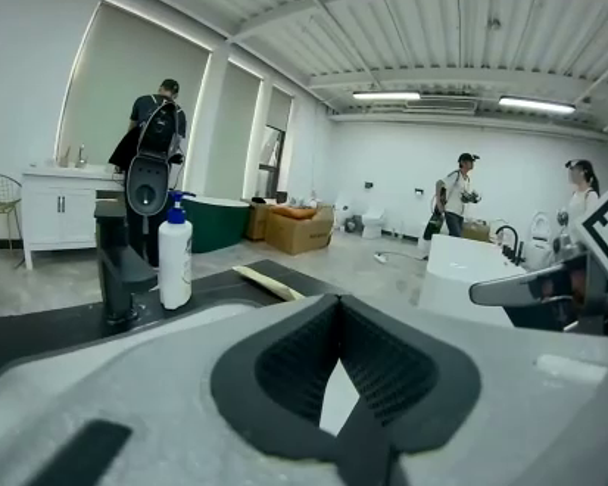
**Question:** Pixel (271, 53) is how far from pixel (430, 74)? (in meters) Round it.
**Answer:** 2.6 m.

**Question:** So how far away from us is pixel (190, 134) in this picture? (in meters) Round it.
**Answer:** 2.7 m.

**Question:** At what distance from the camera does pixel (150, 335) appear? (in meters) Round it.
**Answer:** 0.3 m.

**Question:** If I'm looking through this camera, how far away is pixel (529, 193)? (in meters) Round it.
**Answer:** 2.9 m.

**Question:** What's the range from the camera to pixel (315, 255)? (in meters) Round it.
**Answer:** 3.1 m.

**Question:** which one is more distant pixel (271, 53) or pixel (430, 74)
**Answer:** Pixel (271, 53).

